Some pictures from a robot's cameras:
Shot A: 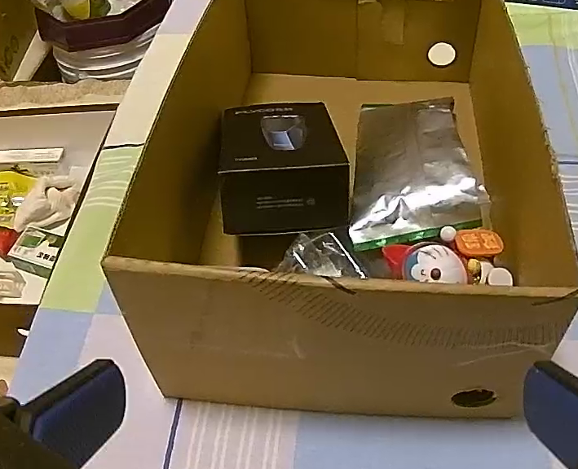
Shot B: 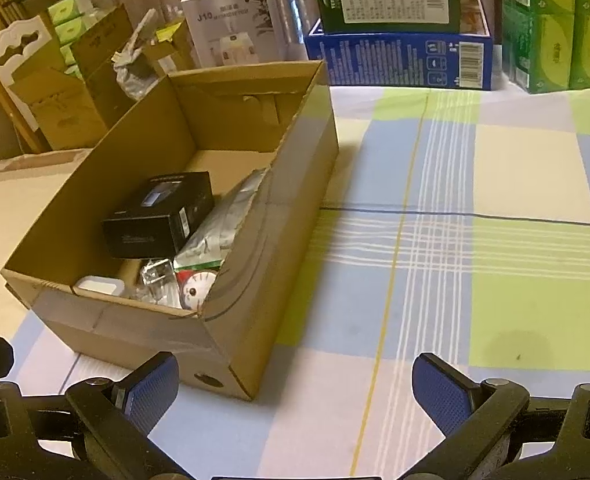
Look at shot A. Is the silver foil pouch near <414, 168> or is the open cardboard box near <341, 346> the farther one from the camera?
silver foil pouch
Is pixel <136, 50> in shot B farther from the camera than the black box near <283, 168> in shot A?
yes
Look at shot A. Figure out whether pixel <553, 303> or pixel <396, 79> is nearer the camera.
pixel <553, 303>
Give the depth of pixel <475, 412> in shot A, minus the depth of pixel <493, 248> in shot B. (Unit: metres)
-0.072
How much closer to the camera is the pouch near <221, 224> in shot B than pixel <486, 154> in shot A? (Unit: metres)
0.060
